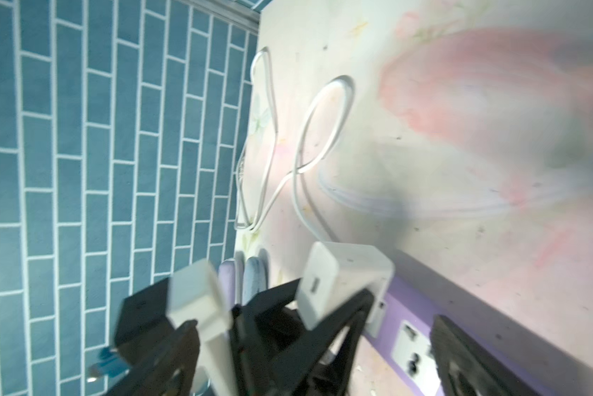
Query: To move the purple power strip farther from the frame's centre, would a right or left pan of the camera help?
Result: Left.
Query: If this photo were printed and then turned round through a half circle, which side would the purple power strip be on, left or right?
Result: Left.
